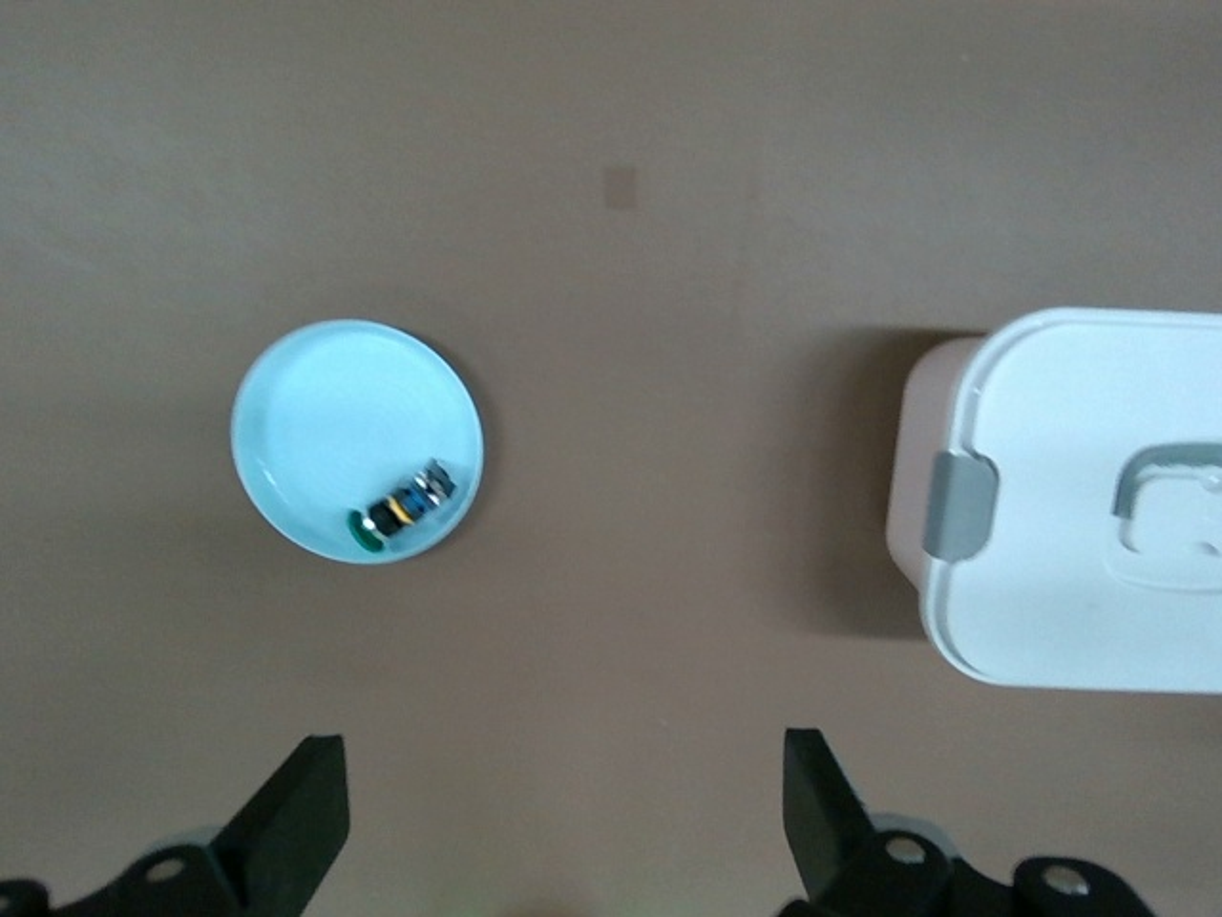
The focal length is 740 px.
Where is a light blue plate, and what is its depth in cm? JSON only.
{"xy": [316, 432], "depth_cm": 57.5}
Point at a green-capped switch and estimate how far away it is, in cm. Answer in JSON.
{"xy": [400, 509], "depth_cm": 55.9}
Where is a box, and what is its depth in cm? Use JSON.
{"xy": [1079, 516], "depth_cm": 44.9}
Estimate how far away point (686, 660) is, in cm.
62.8
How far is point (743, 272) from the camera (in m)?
0.562
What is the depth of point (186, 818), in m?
0.644
